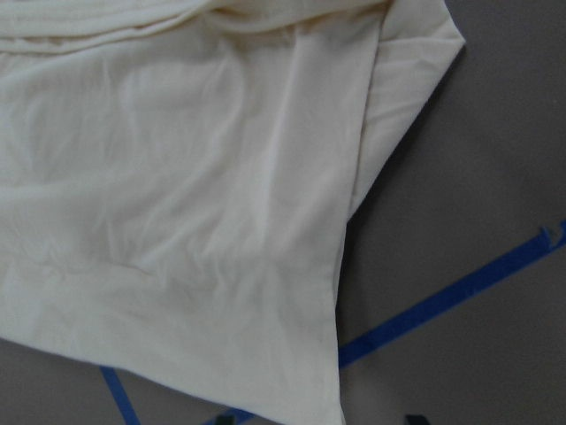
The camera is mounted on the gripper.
### How much distance separates the camera from the shirt located at [177, 222]?
(1) 252 millimeters
(2) 359 millimeters
(3) 511 millimeters
1

### Distance of the spot at [277, 140] from the lens?
(1) 132 millimeters
(2) 407 millimeters
(3) 716 millimeters
(4) 232 millimeters
4

### am i right that the spot at [82, 204] is further from camera than the spot at [409, 153]
(1) Yes
(2) No
1

### hey which is further back, the spot at [248, 92] or the spot at [550, 319]
(1) the spot at [550, 319]
(2) the spot at [248, 92]
2

